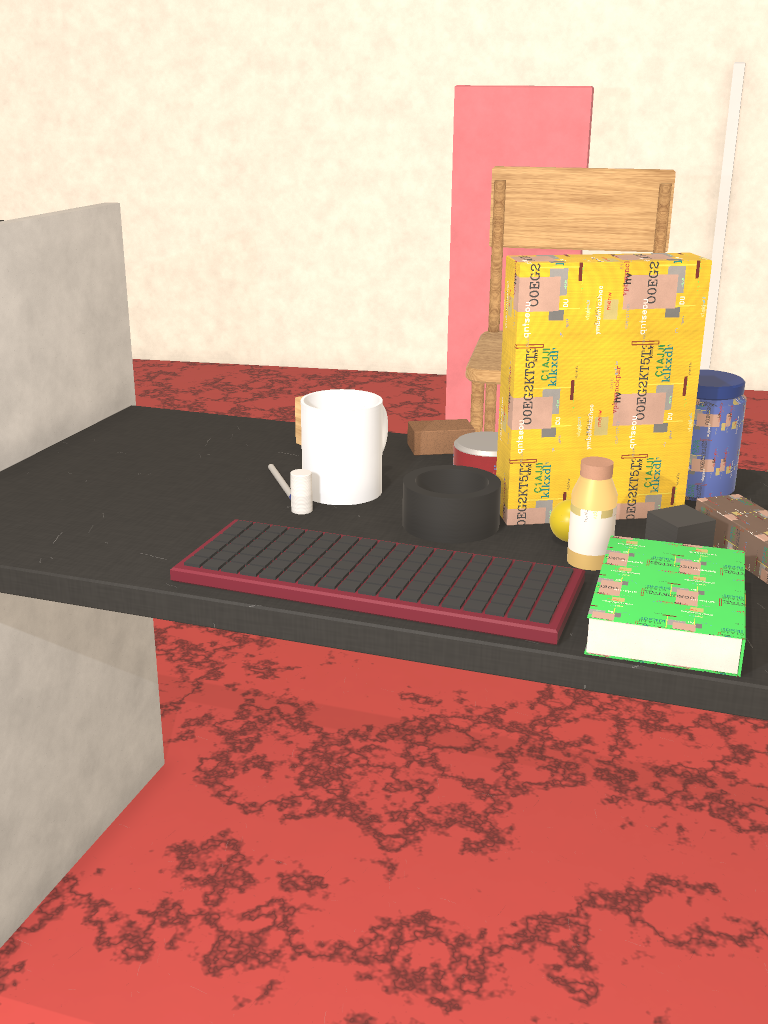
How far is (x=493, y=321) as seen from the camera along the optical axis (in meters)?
2.692

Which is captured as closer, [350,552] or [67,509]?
[350,552]

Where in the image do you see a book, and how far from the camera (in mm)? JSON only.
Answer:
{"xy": [670, 606], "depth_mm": 891}

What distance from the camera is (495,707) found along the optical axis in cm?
195.0

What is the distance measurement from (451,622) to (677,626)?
185 mm

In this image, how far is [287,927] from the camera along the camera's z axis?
56.74 inches

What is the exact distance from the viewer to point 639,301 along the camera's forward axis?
107.1cm

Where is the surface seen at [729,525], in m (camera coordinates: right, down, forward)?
(0.334, 0.013, 1.058)

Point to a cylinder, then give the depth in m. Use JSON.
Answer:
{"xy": [301, 491], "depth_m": 1.155}

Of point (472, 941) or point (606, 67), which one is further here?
point (606, 67)

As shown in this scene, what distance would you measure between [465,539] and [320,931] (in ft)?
2.114

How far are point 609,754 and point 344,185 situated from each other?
2719 millimetres

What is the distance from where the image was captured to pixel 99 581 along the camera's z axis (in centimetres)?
100.9

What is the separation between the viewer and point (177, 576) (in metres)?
1.003

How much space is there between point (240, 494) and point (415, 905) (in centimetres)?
64.3

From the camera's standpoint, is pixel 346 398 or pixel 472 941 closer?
pixel 346 398

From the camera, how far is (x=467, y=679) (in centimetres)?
204.1

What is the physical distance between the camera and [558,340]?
1.073 metres

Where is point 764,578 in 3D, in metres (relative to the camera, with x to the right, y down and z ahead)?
(0.352, 0.061, 1.013)
